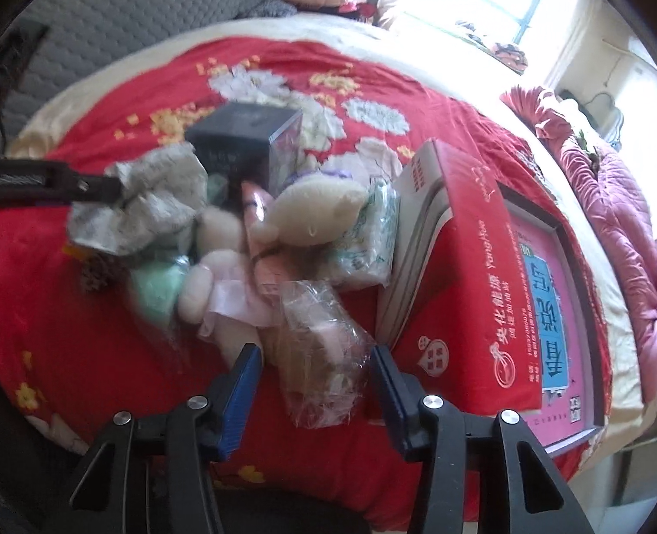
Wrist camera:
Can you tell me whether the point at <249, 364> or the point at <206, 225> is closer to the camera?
Looks like the point at <249, 364>.
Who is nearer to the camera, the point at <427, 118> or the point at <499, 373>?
The point at <499, 373> is closest.
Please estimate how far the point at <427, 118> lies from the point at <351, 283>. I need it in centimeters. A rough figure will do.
About 39 centimetres, straight-line.
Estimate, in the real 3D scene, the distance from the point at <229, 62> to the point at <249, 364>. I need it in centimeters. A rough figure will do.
Around 53 centimetres, point to point.
